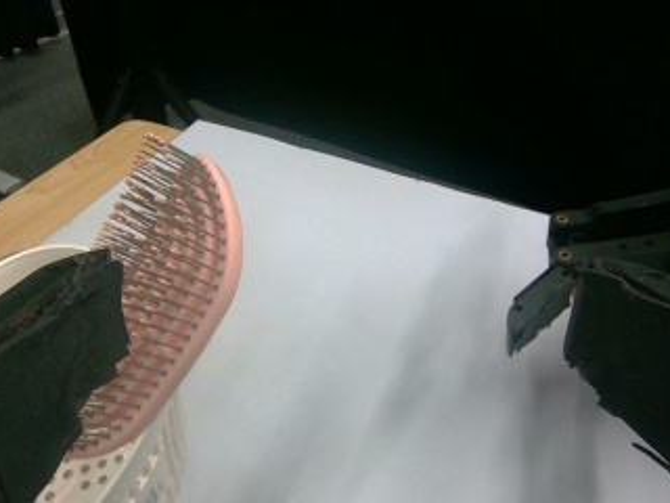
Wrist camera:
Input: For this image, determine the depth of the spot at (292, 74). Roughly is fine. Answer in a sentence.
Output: The depth of the spot at (292, 74) is 1.09 meters.
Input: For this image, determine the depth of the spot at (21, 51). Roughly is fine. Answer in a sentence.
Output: The depth of the spot at (21, 51) is 2.01 meters.
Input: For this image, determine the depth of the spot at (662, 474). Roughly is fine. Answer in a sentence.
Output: The depth of the spot at (662, 474) is 0.27 meters.
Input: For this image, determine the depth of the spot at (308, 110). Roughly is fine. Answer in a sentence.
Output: The depth of the spot at (308, 110) is 1.12 meters.
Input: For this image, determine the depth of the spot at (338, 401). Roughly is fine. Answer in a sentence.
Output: The depth of the spot at (338, 401) is 0.28 meters.
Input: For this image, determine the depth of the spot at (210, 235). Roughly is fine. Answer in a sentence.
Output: The depth of the spot at (210, 235) is 0.15 meters.
